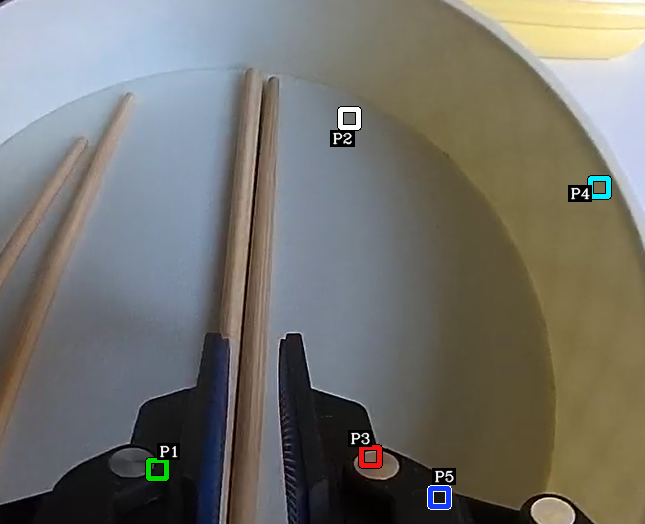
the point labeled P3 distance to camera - 8.2 centimeters
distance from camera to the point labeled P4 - 12.3 centimeters
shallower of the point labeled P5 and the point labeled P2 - the point labeled P5
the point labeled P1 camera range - 7.5 centimeters
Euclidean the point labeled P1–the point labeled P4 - 11.1 centimeters
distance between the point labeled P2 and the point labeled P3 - 14.4 centimeters
